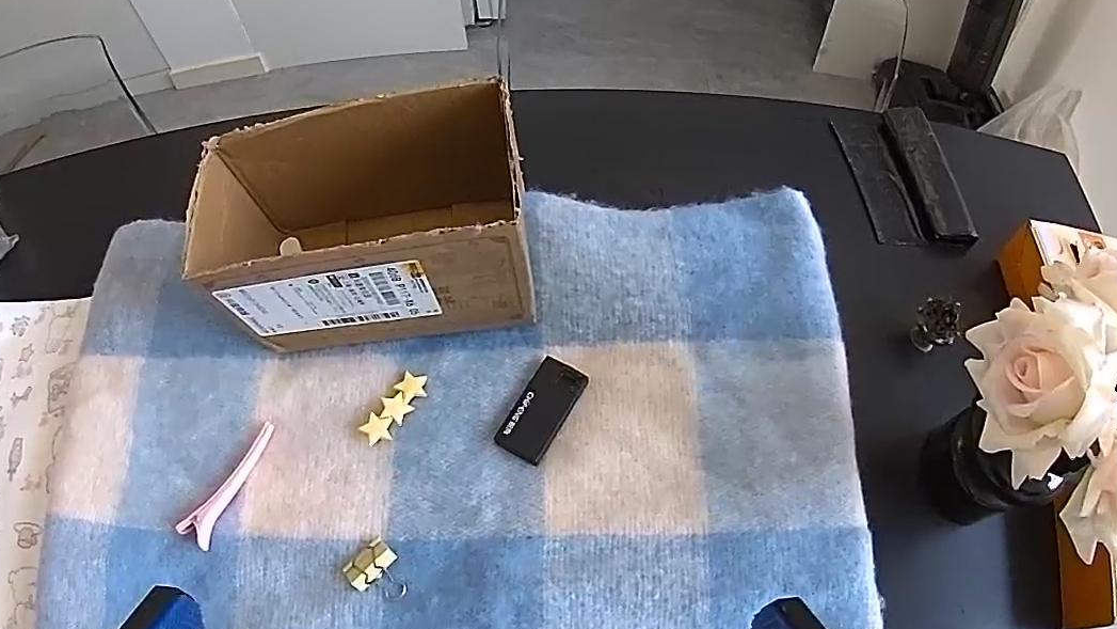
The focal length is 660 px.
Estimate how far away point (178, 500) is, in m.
0.433
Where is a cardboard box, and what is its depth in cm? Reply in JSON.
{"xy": [402, 195], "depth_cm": 45.9}
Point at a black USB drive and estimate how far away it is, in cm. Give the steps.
Position in the image: (551, 393)
Opposite edges: (514, 454), (568, 365)
Size in pixels = sqrt((568 - 514)^2 + (454 - 365)^2) = 104 px
Actual size: about 6.8 cm
Depth = focal length * actual size / size in pixels = 660 * 6.8 / 104 = 43.2 cm
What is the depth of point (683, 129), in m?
0.528
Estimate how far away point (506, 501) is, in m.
0.409
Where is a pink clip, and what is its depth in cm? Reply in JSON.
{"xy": [206, 514], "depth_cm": 41.4}
